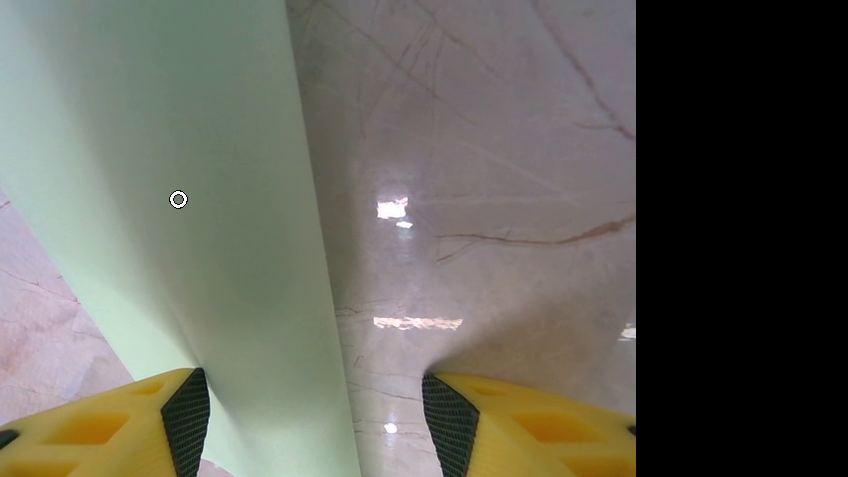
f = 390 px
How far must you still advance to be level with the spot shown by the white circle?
0.7 cm
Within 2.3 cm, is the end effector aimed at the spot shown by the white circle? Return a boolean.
false
